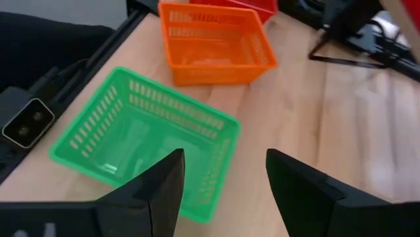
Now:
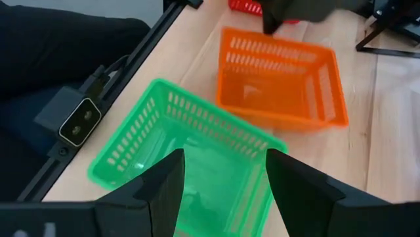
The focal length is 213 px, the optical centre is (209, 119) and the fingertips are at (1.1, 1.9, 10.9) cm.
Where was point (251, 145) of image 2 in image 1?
[209, 126]
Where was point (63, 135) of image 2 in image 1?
[7, 135]
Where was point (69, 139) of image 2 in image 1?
[16, 141]
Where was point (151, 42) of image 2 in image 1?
[114, 44]
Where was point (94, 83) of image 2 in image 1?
[47, 85]
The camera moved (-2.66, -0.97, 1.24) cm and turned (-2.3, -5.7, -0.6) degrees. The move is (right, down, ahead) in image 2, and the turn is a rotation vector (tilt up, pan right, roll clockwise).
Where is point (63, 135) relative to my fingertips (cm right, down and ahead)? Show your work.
Same point in image 1: (7, 135)
Lens distortion: small
Corrected for the turn = (7, 135) rotated by (2.3, 5.7, 0.6) degrees = (44, 124)
Disparity in x = 44 - 63 = -19 px
Pixels from centre = 44 - 209 = -165 px
Depth = (focal length * move right - pixels from centre * move ahead) / disparity = (213 * (-2.66) - (-165) * 1.24) / (-19) = (-566.58 - (-204.6)) / (-19) = -361.98 / (-19) = 19.1 cm
Right of the camera ≈ -13.3 cm
Down from the camera ≈ 1.4 cm
From the fingertips = (right, down, depth) - fingertips = (-13.3, 1.4, 19.1) - (1.1, 1.9, 10.9) = (-14.4, -0.5, 8.2) cm
Between the fingers? no
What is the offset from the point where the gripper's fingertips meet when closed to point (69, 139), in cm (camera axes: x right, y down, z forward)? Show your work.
Same point in image 1: (16, 141)
Lens distortion: small, but there's too little parallax to triangulate reliably
Estimated depth ≈ 20.1 cm
Right of the camera = (x - centre x) * depth / focal length = (69 - 209) * 20.1 / 213 = -13.2 cm
Down from the camera = (y - centre y) * depth / focal length = (139 - 119) * 20.1 / 213 = 1.9 cm
From the fingertips = (right, down, depth) - fingertips = (-13.2, 1.9, 20.1) - (1.1, 1.9, 10.9) = (-14.3, 0.0, 9.2) cm
Between the fingers? no
